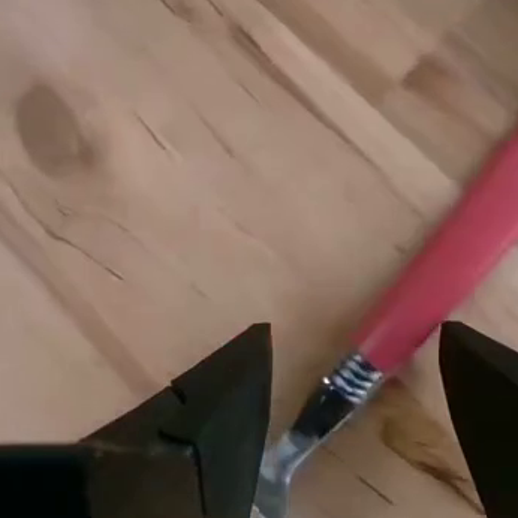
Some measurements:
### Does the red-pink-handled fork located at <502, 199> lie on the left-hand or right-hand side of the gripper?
right

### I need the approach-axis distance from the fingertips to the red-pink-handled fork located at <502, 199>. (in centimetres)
1.5

